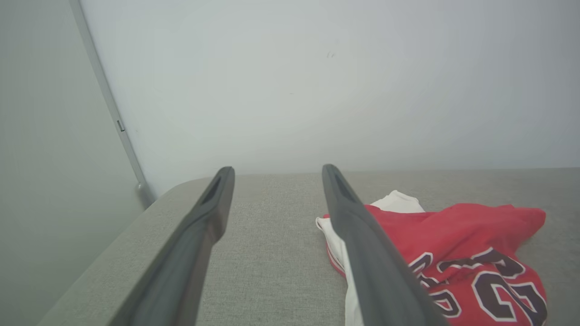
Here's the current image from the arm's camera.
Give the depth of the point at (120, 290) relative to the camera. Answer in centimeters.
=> 27.1 cm
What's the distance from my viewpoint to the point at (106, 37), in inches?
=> 23.1 in
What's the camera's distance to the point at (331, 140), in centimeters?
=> 65.6 cm
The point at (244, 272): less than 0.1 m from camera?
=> no
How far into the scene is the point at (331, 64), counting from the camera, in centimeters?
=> 57.5 cm
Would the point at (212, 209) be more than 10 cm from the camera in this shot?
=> no
